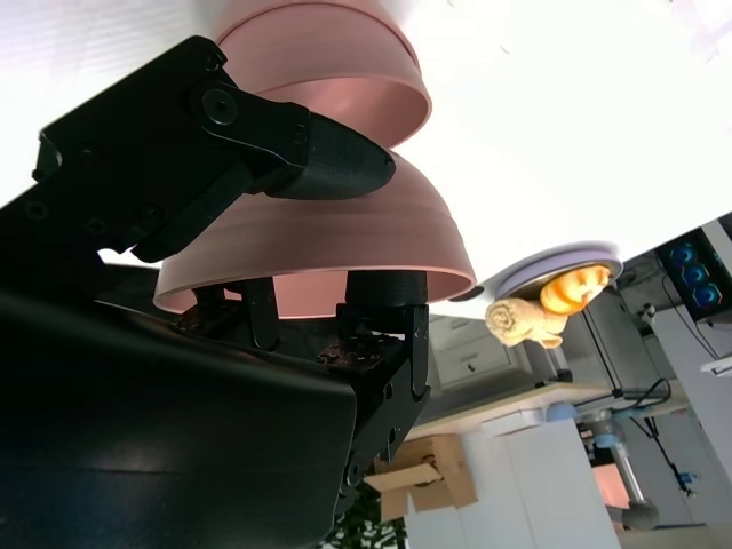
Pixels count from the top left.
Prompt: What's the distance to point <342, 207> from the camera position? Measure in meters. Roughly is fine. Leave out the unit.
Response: 0.12

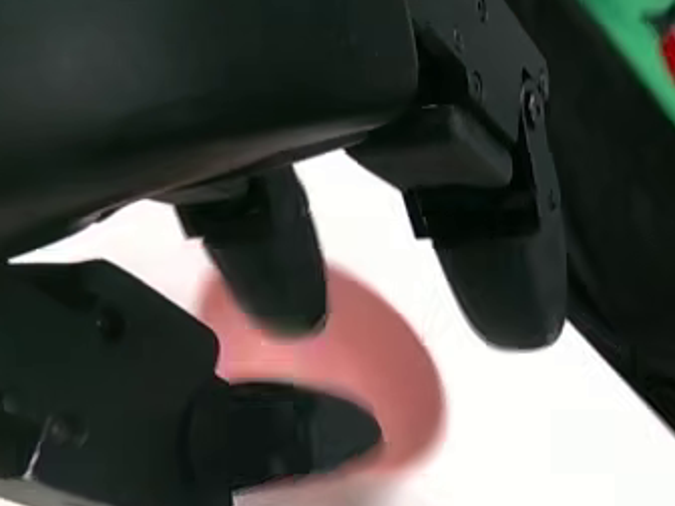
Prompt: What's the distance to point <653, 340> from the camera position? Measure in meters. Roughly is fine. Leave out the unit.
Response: 0.89

